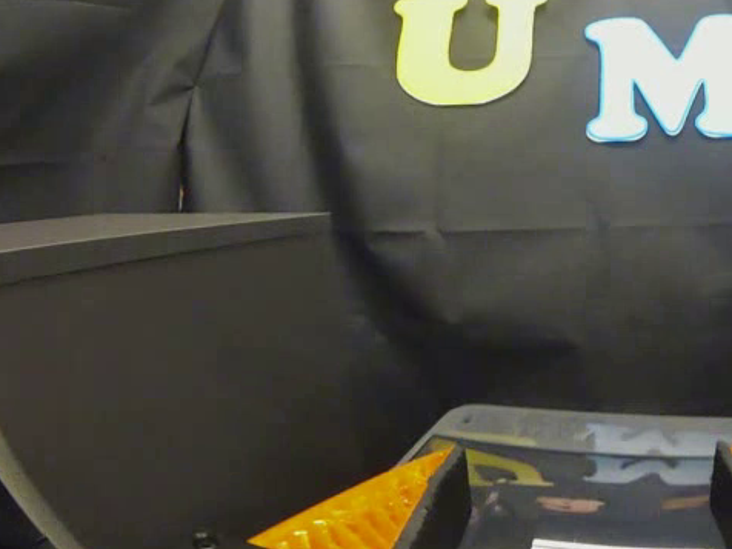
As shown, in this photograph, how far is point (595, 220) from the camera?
2.680ft

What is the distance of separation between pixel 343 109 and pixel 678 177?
0.671 m

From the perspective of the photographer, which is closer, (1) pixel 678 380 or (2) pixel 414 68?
(1) pixel 678 380

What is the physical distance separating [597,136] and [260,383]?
2.516ft

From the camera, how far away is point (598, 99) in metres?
0.810

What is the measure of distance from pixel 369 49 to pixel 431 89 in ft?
0.595

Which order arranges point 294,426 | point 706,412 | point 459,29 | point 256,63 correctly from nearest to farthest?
point 294,426, point 706,412, point 459,29, point 256,63

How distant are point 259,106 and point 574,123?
665mm

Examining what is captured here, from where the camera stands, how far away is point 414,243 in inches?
37.26

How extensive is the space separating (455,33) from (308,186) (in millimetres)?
463

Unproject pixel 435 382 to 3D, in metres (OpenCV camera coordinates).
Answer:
(0.126, 0.238, 0.961)

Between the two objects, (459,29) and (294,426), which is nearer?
(294,426)

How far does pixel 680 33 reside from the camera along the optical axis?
71.9 cm

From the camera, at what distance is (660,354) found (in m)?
0.776

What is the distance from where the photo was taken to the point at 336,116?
98.5 centimetres

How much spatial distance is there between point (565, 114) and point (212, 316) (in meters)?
0.783

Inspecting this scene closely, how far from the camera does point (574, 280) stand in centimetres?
83.3

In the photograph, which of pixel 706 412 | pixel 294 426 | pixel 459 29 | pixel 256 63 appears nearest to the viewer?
pixel 294 426

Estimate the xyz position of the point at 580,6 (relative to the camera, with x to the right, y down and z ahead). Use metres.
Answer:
(0.370, -0.626, 0.818)

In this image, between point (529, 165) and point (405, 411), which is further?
point (405, 411)

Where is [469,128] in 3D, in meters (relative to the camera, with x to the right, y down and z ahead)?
(0.182, -0.317, 0.910)

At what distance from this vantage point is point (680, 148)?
0.743 metres

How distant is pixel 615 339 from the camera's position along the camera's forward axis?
0.807 meters
